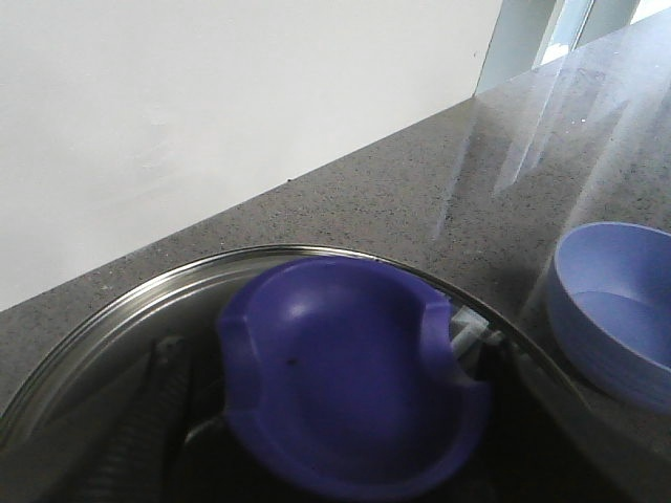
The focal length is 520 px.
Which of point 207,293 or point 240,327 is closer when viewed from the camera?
point 240,327

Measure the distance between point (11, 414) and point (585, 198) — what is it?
54.0 centimetres

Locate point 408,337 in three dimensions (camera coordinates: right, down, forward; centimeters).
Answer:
(1.7, 2.5, 12.2)

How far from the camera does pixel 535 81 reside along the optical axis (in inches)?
31.45

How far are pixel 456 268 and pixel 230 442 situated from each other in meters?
0.302

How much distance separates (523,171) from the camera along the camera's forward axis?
57.8cm

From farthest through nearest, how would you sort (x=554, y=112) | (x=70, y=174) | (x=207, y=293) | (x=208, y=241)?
(x=554, y=112), (x=208, y=241), (x=70, y=174), (x=207, y=293)

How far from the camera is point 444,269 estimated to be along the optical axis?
431mm

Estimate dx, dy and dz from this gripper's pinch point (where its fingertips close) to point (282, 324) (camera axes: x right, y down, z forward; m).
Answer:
(-0.012, -0.011, 0.005)

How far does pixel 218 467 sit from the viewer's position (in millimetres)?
164

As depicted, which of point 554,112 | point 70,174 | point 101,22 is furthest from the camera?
point 554,112

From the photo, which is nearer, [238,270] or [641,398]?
[238,270]

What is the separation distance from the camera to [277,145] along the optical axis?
1.505 feet

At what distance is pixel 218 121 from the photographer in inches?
15.39

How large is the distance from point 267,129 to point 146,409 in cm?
37.1

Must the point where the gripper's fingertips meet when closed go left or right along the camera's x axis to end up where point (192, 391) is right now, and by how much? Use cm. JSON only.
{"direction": "left", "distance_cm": 3.1}

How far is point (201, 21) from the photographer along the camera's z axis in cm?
33.9

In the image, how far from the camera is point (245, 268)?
0.705 feet

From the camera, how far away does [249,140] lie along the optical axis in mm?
428

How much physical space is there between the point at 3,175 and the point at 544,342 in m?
0.363

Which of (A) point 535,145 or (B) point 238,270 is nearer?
(B) point 238,270

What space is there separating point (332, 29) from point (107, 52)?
19.9 cm

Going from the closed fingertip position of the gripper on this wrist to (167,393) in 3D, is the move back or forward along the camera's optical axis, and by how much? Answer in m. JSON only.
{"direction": "back", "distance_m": 0.022}

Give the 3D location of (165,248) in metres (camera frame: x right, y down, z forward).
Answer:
(-0.134, 0.014, 0.405)

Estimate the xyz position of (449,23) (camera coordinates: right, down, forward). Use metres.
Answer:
(0.124, -0.228, 0.572)

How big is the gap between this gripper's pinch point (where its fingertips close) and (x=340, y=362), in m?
0.004

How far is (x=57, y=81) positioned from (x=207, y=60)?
101 mm
